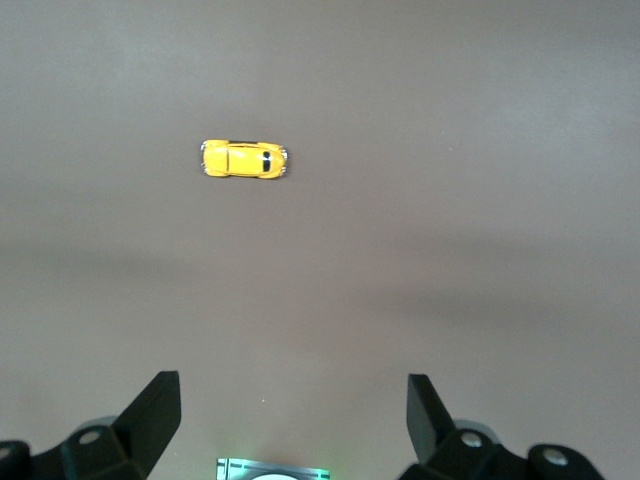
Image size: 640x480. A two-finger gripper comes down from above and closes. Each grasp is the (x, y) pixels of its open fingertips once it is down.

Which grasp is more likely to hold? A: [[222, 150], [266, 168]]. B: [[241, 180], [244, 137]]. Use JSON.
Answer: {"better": "B", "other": "too_narrow"}

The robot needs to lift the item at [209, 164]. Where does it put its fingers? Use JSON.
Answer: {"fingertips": [[244, 135], [244, 182]]}

